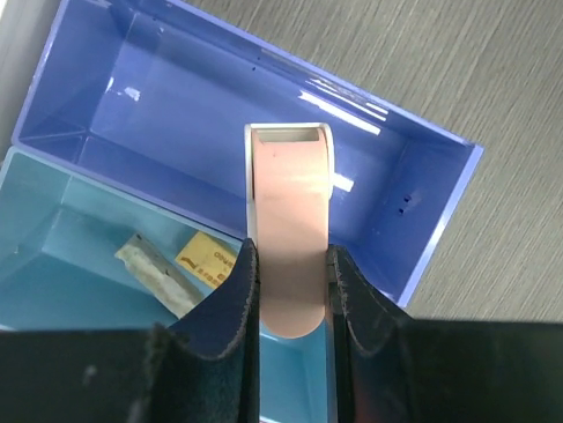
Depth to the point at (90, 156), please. Approx. 20 centimetres.
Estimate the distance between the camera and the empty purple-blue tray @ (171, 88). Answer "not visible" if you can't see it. Approx. 24 centimetres.
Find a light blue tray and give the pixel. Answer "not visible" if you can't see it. (44, 261)
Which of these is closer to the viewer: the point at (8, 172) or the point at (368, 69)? The point at (8, 172).
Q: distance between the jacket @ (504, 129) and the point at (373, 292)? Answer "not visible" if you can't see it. not visible
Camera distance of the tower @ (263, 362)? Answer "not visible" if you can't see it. not visible
